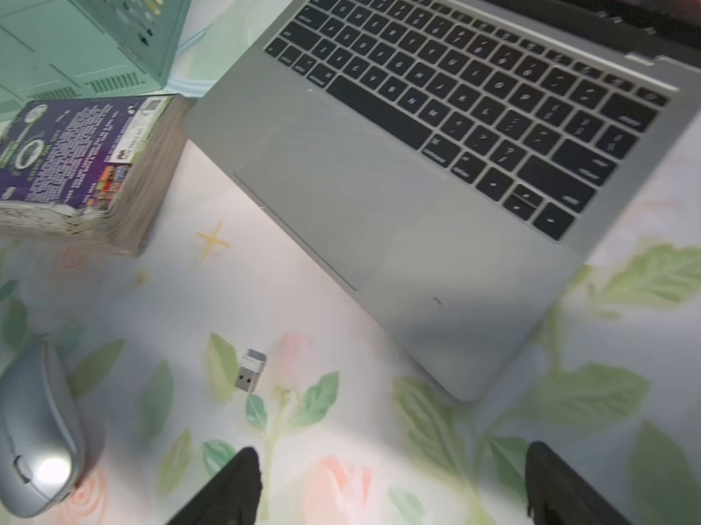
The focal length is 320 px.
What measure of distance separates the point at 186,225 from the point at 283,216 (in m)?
0.087

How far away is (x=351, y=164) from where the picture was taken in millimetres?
224

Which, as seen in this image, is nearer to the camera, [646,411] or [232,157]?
[646,411]

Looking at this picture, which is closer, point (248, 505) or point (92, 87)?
point (248, 505)

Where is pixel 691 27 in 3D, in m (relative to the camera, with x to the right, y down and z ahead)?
(0.185, -0.119, 0.158)

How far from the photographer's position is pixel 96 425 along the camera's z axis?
0.236m

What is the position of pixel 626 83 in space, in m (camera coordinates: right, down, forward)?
(0.162, -0.098, 0.173)

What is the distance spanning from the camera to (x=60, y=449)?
22.0 centimetres

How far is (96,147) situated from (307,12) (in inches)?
8.08

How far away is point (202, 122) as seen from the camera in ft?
0.948

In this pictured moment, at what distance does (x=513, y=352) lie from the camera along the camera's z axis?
0.505ft

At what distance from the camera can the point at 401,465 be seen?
0.523 feet

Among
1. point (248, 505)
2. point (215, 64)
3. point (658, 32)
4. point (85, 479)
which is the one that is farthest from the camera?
point (215, 64)

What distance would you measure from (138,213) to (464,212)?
0.808 feet

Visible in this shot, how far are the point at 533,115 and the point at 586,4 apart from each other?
0.070 metres

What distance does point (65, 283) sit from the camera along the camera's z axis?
292 mm

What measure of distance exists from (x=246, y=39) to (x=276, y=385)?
0.969ft

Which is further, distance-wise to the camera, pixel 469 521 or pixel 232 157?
pixel 232 157

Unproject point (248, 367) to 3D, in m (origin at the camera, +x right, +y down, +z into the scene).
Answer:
(-0.063, 0.063, 0.209)

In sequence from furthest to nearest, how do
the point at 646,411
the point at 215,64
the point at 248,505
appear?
the point at 215,64 → the point at 646,411 → the point at 248,505

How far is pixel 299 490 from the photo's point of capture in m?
0.173

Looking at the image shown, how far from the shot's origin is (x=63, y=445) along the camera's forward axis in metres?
0.220

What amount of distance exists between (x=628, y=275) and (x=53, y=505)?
1.199ft
